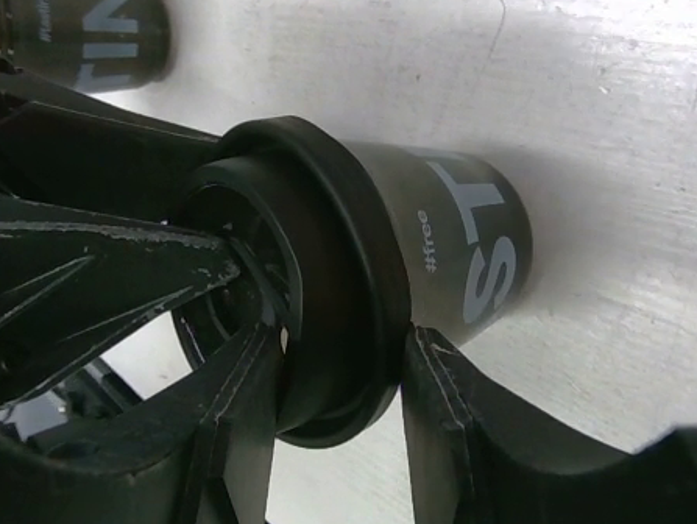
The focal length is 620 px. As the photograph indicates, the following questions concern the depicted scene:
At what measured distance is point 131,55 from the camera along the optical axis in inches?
13.00

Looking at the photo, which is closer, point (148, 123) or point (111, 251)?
point (111, 251)

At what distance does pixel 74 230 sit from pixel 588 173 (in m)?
0.15

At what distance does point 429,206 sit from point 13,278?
0.357 feet

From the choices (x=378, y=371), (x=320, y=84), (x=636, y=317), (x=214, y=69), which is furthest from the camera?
(x=214, y=69)

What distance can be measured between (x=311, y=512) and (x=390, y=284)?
23.9 cm

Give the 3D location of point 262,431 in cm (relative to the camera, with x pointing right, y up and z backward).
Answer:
(-1.6, -3.2, -11.9)

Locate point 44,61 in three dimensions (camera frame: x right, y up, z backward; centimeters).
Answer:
(-15.0, 9.9, -29.6)

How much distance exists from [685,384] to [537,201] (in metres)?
0.07

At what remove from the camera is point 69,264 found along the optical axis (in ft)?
0.50

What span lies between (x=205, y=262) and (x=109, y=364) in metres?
0.39

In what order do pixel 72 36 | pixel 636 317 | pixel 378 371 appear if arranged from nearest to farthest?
pixel 378 371 < pixel 636 317 < pixel 72 36

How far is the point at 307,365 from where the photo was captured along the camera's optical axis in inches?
5.32

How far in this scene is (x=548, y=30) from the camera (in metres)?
0.20

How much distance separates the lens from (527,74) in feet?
0.66

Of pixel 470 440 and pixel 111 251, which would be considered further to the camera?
pixel 111 251

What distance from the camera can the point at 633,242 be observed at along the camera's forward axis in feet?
0.62

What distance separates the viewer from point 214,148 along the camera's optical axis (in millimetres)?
172

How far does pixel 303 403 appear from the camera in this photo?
0.14 meters

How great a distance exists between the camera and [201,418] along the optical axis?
8.7 centimetres

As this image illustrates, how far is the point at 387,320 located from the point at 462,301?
0.04 m

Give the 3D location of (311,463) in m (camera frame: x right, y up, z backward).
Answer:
(-0.020, -0.107, -0.328)

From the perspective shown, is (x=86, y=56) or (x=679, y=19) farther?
(x=86, y=56)
